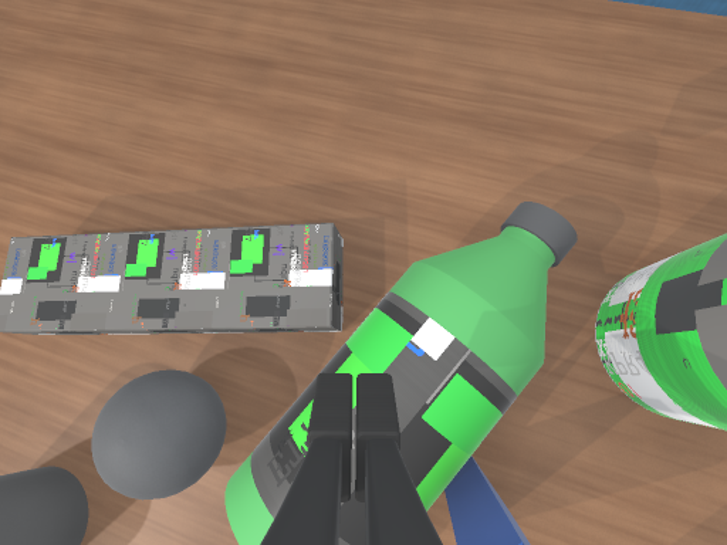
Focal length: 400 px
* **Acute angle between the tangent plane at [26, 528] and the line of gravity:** 1 degree
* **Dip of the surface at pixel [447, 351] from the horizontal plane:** 1 degree
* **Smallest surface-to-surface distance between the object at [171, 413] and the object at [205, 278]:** 20 millimetres
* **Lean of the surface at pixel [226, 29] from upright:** 90 degrees
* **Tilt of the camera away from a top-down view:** 15 degrees
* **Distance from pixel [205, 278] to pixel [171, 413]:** 65 millimetres
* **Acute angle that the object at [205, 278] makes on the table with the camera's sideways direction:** 0 degrees
